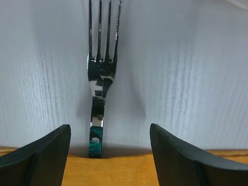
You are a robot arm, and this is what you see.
how much to nudge the hand left or right for the placemat @ (110,181)
Measure in cm. right 0.2
From the camera, how far is the placemat @ (110,181) in cm? 18.5
